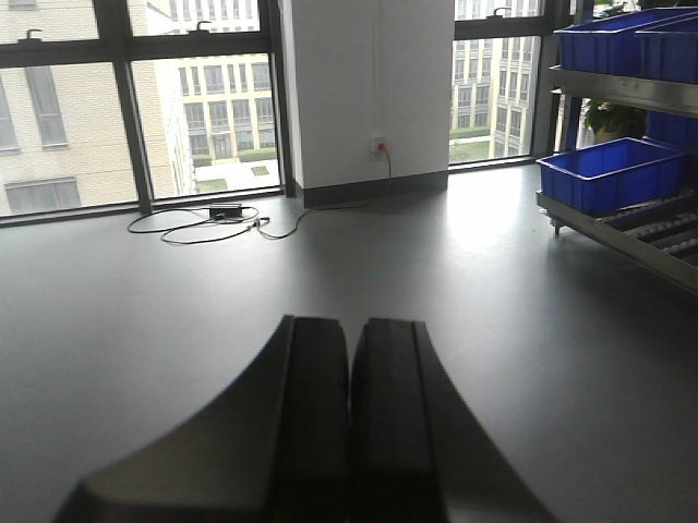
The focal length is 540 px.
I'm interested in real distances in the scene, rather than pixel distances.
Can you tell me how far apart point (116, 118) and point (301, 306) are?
1.607 m

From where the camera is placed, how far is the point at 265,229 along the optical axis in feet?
8.867

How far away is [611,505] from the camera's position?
1179 mm

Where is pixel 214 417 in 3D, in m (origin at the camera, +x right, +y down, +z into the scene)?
(-0.018, 0.027, 0.082)

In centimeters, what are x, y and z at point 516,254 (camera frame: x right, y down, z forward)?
(81.4, 7.7, 244.2)

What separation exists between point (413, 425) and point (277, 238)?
8.409 feet

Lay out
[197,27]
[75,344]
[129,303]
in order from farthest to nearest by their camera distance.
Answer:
[197,27]
[129,303]
[75,344]

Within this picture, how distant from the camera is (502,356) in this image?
5.557 ft

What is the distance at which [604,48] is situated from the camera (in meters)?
2.411

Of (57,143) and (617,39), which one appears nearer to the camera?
(617,39)

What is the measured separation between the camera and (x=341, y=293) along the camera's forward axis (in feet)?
6.896

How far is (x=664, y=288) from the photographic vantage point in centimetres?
221.4

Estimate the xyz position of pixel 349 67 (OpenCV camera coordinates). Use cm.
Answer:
(6.6, -86.6, 273.6)

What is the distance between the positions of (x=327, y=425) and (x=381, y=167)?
9.521 ft

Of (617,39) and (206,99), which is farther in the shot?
(206,99)

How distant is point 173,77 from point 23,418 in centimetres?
207.6

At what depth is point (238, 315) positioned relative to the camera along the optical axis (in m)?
2.072

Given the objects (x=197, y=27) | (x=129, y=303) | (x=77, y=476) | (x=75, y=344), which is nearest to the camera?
(x=77, y=476)

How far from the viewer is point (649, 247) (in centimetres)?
233.5

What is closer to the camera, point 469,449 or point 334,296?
point 469,449

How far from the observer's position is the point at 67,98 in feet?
9.302

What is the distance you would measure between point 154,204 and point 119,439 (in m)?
1.673

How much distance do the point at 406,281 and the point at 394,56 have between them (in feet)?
4.330
